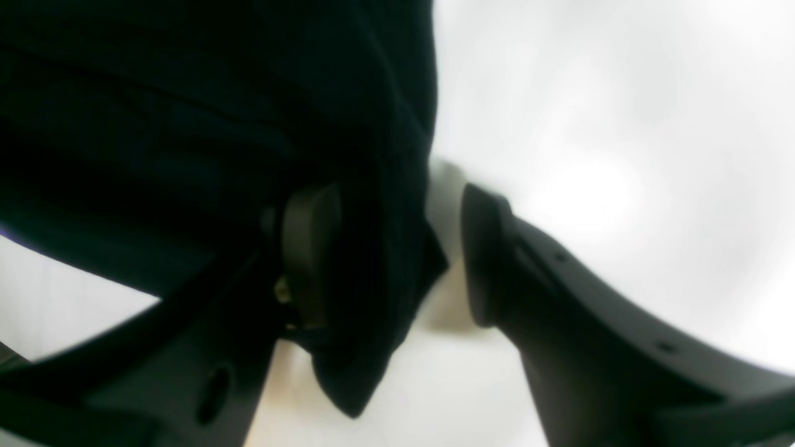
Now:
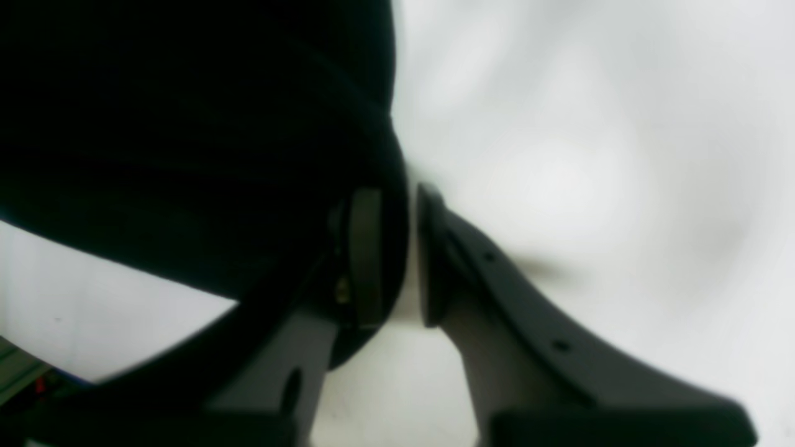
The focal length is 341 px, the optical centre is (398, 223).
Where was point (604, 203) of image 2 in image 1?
[664, 235]
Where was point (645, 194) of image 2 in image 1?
[710, 226]
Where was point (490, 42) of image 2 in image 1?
[544, 70]
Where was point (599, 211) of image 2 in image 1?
[658, 243]
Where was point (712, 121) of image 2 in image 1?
[784, 151]
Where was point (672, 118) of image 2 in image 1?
[741, 147]
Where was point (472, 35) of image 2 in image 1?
[525, 63]
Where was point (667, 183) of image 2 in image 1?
[734, 215]
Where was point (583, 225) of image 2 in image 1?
[641, 257]
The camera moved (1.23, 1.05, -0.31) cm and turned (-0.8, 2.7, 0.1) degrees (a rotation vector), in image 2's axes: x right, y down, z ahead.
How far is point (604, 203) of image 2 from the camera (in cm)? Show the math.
In image 1: (664, 235)
Lens distortion: small
Without the rotation = (664, 235) rotated by (0.8, -2.7, -0.1) degrees = (639, 229)
Disparity in x = 639 - 604 = 35 px
Pixels from centre = 639 - 398 = 241 px
Depth = (focal length · move right - pixels from centre · move ahead) / disparity = (341 · 1.23 - 241 · (-0.31)) / 35 = (419.43 - (-74.71)) / 35 = 494.14 / 35 = 14.1 cm
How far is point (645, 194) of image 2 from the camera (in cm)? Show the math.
In image 1: (710, 226)
Lens distortion: small
Without the rotation = (710, 226) rotated by (0.8, -2.7, -0.1) degrees = (682, 221)
Disparity in x = 682 - 645 = 37 px
Pixels from centre = 682 - 398 = 284 px
Depth = (focal length · move right - pixels from centre · move ahead) / disparity = (341 · 1.23 - 284 · (-0.31)) / 37 = (419.43 - (-88.04)) / 37 = 507.47 / 37 = 13.7 cm
